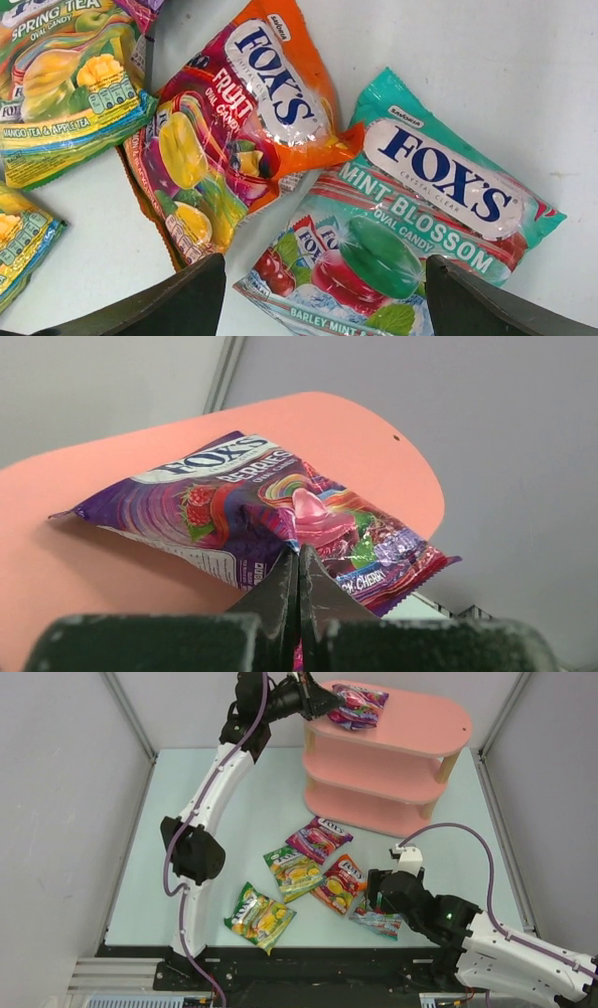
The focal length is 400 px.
Measured sideways from the fingers, the position of the teal bag at x=433, y=212 is 59 millimeters to the right.
